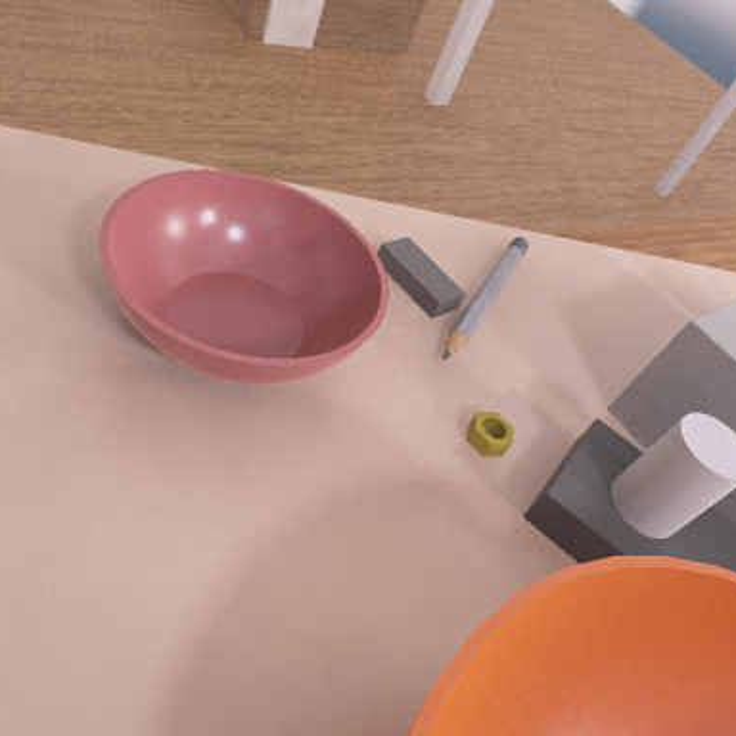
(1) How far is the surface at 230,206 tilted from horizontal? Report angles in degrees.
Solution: 65
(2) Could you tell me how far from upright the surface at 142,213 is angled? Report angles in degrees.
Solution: 21
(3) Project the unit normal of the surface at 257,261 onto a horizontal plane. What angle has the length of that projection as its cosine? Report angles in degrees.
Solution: 50
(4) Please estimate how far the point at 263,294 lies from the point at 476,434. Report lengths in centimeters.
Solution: 10.4
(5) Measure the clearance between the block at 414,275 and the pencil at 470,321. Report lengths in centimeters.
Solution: 0.3
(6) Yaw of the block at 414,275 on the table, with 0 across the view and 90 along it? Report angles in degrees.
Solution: 50
